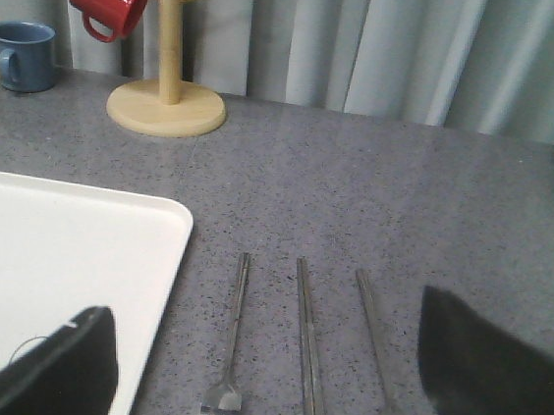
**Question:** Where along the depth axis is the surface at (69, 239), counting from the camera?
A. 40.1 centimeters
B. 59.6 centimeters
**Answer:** A.

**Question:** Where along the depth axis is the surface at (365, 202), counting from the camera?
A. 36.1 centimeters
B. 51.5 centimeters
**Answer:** B.

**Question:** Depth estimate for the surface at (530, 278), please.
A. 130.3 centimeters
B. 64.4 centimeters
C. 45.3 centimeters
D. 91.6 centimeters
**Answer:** C.

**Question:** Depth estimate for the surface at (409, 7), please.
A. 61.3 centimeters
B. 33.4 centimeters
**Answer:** A.

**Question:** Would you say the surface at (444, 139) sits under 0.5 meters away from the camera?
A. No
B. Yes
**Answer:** A.

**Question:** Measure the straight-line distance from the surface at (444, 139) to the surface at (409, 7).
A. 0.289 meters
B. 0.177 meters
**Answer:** B.

